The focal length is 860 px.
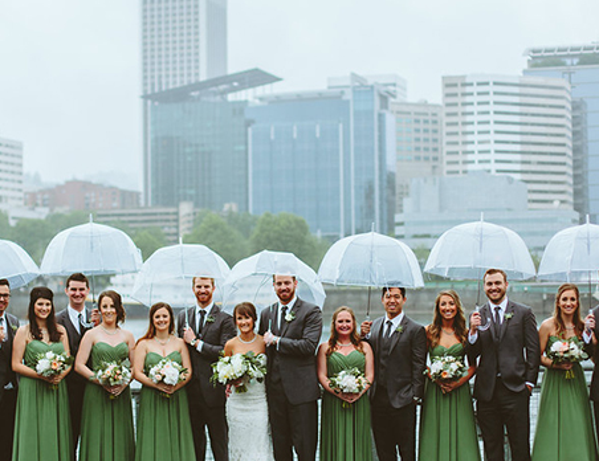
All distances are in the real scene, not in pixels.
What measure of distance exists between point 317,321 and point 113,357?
1647mm

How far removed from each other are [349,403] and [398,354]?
21.9 inches

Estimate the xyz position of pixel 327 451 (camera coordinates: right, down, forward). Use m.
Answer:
(0.23, 1.79, 6.87)

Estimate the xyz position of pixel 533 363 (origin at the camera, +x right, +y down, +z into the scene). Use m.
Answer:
(1.87, 1.06, 6.79)

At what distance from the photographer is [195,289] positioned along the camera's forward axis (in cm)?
701

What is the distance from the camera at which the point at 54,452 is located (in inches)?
266

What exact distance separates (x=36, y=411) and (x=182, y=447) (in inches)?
46.9

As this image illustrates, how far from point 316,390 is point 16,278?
9.30 ft

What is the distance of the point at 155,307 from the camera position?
687 cm

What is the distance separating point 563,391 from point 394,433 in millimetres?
1411

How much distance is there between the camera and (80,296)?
7082 mm

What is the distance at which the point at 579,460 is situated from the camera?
6760mm

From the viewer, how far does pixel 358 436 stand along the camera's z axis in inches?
269

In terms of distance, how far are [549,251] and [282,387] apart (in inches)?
104

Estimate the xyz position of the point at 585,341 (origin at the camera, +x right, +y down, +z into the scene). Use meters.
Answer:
(2.31, 0.90, 6.89)

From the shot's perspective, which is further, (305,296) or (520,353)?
(305,296)

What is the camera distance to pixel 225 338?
7.04 metres

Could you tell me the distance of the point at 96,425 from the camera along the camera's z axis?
685cm

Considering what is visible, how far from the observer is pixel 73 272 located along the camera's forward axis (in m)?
7.55

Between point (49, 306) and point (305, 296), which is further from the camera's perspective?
point (305, 296)
